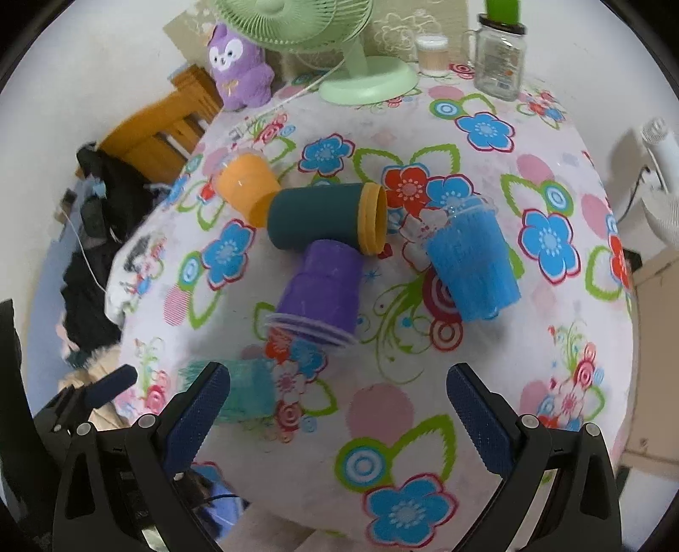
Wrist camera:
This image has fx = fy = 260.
please estimate depth for the green fan at x=364, y=81
A: 319 millimetres
B: 126 millimetres
C: 509 millimetres
D: 200 millimetres
A

I want to know how far point x=256, y=369 is from the camera.
A: 434 millimetres
B: 101 millimetres
C: 210 millimetres
C

I'm trying to figure out if the orange cup at x=248, y=187 or the wooden chair at x=161, y=132 is closer to the camera. Which?
A: the wooden chair
B: the orange cup
B

Calculate the distance from the purple cup at x=318, y=293 to point x=194, y=187.
A: 188 millimetres
B: 358 millimetres
B

Looking at this photo, is point x=438, y=309 farther from the camera than the blue ribbed cup at x=472, y=263?
A: No
B: Yes
B

Check whether the distance from the camera to point x=324, y=111 is below 100 millimetres.
A: No
B: Yes
A

